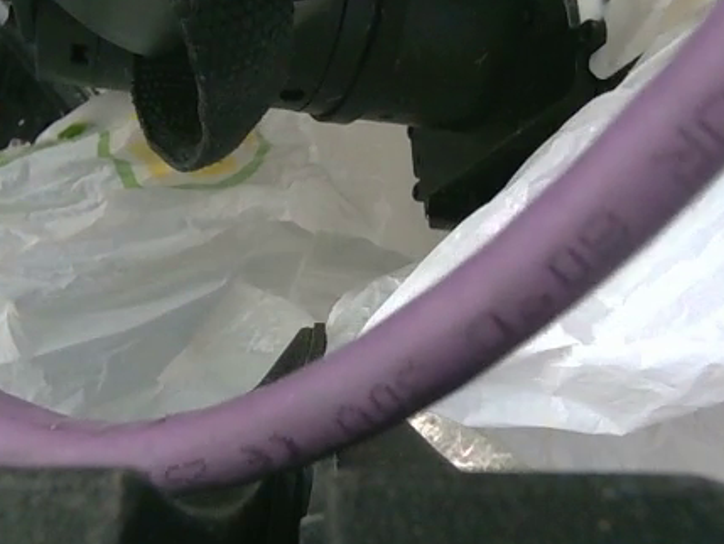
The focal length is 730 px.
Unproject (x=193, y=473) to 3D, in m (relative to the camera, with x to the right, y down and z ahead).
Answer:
(-0.017, 0.020, 0.072)

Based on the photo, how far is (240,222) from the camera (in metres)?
0.242

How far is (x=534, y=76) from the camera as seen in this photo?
0.172 m

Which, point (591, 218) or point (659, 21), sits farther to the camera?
point (659, 21)

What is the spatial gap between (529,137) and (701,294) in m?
0.080

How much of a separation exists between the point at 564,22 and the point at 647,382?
93 mm

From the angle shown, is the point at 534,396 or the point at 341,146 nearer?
the point at 534,396

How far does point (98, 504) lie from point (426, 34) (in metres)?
0.146

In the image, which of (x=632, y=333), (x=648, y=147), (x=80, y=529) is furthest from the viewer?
(x=632, y=333)

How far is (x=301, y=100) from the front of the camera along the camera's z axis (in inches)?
6.50

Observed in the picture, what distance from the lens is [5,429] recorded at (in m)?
0.080

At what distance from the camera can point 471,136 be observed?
0.626ft

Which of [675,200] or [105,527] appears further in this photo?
[675,200]

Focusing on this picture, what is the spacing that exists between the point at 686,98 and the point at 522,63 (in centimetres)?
12.7

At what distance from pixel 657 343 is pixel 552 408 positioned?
1.8cm

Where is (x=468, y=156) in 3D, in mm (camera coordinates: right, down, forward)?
(28, -31, 193)

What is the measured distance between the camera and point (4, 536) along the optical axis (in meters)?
0.031

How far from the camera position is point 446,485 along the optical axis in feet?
0.109

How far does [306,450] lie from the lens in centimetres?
6.8

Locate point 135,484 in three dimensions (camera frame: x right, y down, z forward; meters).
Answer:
(-0.011, 0.010, 0.035)

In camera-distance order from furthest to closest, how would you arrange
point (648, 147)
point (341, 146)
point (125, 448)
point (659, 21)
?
point (341, 146) > point (659, 21) > point (125, 448) > point (648, 147)

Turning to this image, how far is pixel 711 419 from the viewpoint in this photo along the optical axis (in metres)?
0.225

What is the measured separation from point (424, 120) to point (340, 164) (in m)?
0.096
